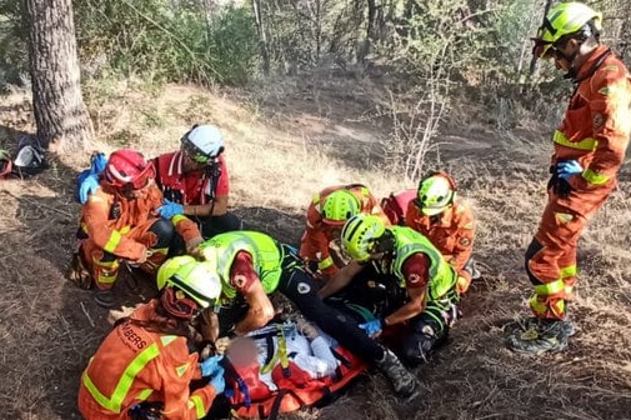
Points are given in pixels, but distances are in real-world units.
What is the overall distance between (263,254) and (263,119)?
7.15m

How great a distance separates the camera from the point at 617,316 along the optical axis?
4.01 metres

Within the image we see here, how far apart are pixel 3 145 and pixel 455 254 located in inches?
212

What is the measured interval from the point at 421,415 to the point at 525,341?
88 centimetres

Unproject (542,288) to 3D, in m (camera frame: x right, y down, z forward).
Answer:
(1.51, 0.52, 3.67)

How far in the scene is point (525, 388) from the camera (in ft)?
11.5

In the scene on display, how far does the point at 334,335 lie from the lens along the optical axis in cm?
393

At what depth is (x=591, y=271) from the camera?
4.75 meters

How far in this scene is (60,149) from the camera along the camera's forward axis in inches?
263

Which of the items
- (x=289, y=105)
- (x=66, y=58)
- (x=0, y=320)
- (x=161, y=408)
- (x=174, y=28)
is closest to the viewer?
(x=161, y=408)

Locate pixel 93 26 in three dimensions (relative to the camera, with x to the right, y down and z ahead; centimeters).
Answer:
(-345, -284, 881)

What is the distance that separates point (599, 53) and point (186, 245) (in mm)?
3233

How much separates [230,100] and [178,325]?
8.24 m

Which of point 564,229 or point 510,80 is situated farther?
point 510,80

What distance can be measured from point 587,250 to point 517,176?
246 cm

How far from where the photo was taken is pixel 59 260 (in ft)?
15.6

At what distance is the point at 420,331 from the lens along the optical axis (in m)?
4.12

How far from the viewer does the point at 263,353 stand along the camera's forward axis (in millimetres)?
3743

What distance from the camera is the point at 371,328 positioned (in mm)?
4197

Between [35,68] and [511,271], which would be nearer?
[511,271]

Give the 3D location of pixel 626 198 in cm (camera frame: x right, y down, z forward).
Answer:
(358, -14, 630)

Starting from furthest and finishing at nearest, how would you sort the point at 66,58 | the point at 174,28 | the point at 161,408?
the point at 174,28, the point at 66,58, the point at 161,408
